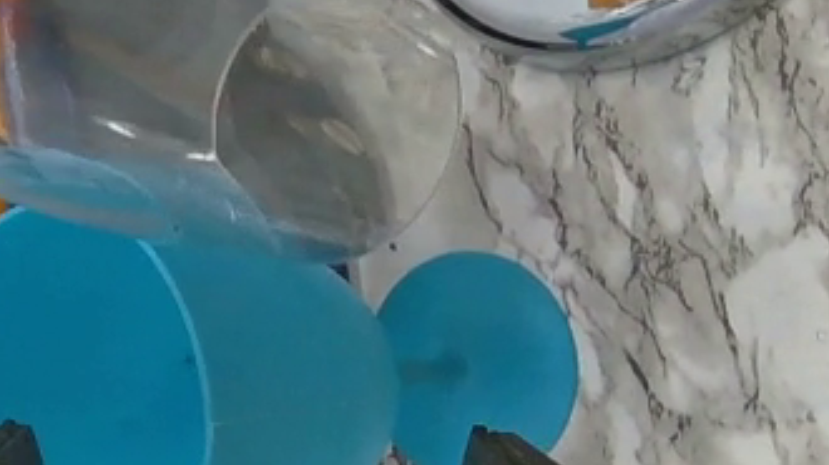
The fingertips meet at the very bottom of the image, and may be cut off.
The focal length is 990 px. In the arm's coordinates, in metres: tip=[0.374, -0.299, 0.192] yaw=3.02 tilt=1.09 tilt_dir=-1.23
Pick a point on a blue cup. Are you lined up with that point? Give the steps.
Blue cup: at (162, 456)
Spot straight below the gripper: (667, 417)
Offset right in the image ≈ -0.080 m
Offset up in the image ≈ -0.008 m
Image right, in the arm's axes = (cos(yaw), sin(yaw)) = (cos(3.02), sin(3.02)) = (-0.993, 0.121)
Image up, in the arm's axes = (-sin(yaw), cos(yaw)) = (-0.121, -0.993)
Move = offset right × image right + offset up × image up = -0.080 × (-0.993, 0.121) + (-0.008) × (-0.121, -0.993) = (0.080, -0.002) m
Target = tip + move = (0.374, -0.299) + (0.080, -0.002) = (0.454, -0.301) m
Distance to move = √(0.080² + (-0.002)²) = 0.080 m
Lined up (within 0.02 m)? 0.080 ≥ 0.02, so no
